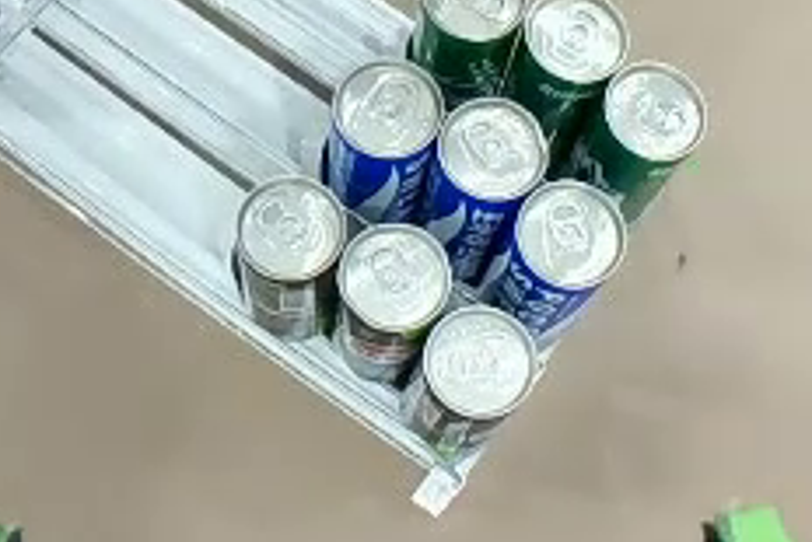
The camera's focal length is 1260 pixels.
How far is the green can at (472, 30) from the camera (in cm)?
58.4
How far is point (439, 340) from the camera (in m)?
0.559
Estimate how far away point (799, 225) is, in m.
0.729
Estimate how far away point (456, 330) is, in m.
0.562
